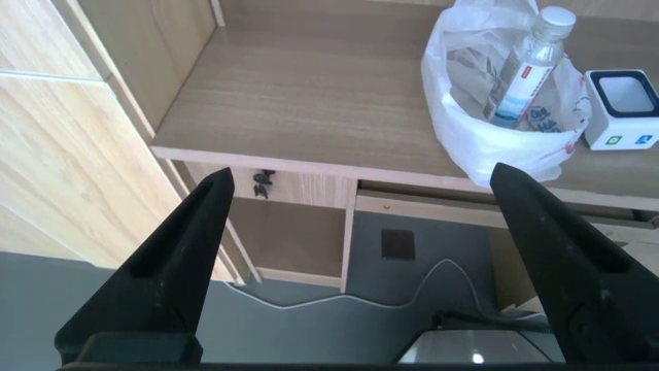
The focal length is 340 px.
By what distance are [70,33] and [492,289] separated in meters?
1.144

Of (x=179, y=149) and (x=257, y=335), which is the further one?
(x=257, y=335)

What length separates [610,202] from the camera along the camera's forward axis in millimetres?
462

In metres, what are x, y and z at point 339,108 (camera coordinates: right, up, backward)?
(0.017, 0.130, -0.530)

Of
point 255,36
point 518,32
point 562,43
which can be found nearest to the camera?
point 562,43

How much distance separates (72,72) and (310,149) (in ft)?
0.984

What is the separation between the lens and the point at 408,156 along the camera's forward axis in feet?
1.570

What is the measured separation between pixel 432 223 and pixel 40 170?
1070 mm

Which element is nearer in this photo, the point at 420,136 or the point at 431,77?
the point at 431,77

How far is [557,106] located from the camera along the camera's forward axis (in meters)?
0.465

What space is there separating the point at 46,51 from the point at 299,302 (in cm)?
84.1

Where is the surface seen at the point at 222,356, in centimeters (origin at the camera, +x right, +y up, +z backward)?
(-29.4, -45.7, -94.6)

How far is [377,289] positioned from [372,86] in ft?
2.241

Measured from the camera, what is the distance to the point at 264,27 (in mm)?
652

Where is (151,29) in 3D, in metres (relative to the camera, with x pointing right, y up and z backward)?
(-0.245, 0.225, -0.468)

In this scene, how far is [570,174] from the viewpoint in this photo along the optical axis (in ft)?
1.542

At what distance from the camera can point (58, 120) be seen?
475 mm

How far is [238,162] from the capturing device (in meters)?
0.483

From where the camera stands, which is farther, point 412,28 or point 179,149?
point 412,28

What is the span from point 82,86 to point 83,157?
0.171 metres

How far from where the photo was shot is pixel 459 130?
0.399 metres

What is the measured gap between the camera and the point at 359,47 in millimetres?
622

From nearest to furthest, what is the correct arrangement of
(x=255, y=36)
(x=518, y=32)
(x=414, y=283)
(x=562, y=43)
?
1. (x=562, y=43)
2. (x=518, y=32)
3. (x=255, y=36)
4. (x=414, y=283)
